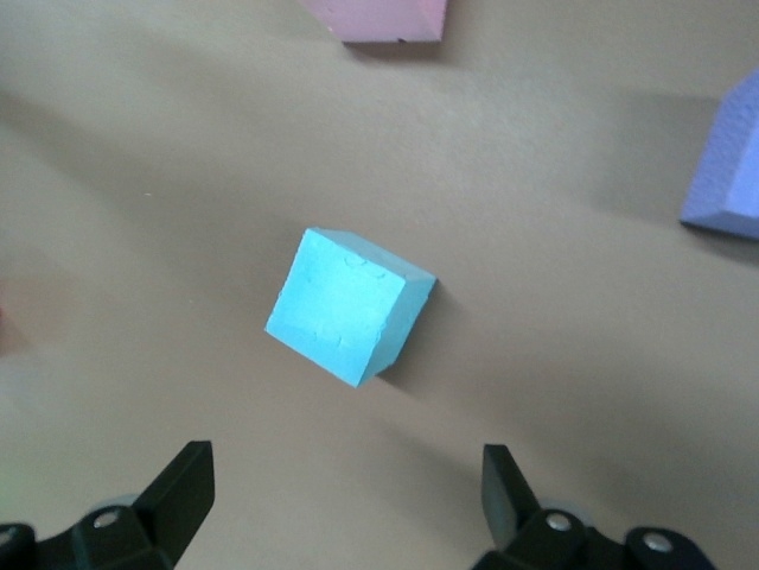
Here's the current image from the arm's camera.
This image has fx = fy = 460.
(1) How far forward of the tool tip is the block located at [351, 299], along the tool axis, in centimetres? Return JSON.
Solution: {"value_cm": 7.0}
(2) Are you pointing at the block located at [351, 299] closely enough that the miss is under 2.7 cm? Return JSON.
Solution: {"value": false}
